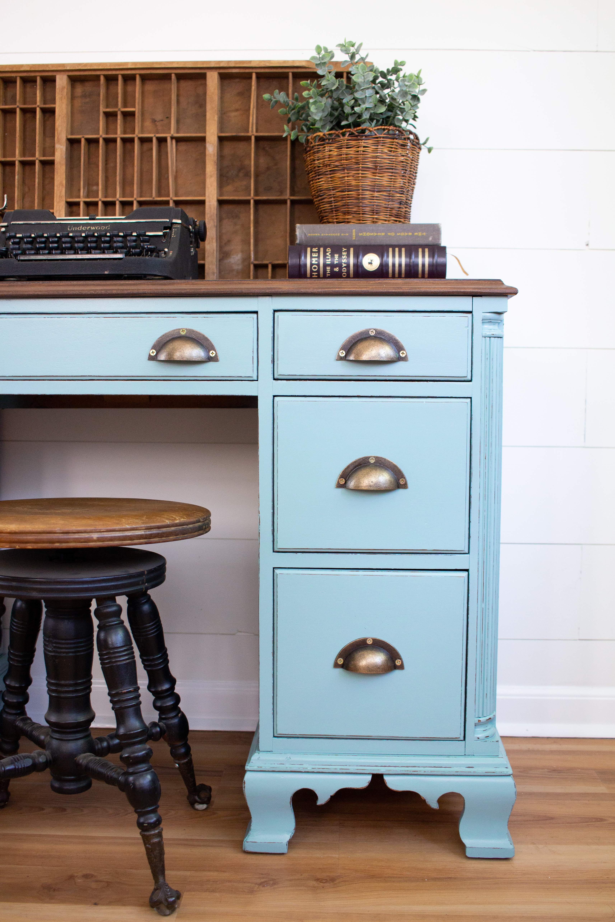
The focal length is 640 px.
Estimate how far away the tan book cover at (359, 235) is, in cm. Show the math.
Opposite edges: (295, 235), (441, 233)
Physical size: about 28.4 cm
Apparent size = sqrt((441 - 295)^2 + (235 - 233)^2) = 146 px
Distance = focal length * physical size / apparent size = 640 * 28.4 / 146 = 124.5 cm
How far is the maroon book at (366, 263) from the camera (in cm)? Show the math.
Opposite edges: (288, 261), (446, 261)
Physical size: about 29.4 cm
Apparent size = 446 - 288 = 158 px
Distance = focal length * physical size / apparent size = 640 * 29.4 / 158 = 119.1 cm
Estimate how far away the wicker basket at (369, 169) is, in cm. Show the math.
Opposite edges: (304, 166), (418, 166)
Physical size: about 24.0 cm
Apparent size = 418 - 304 = 114 px
Distance = focal length * physical size / apparent size = 640 * 24.0 / 114 = 134.7 cm
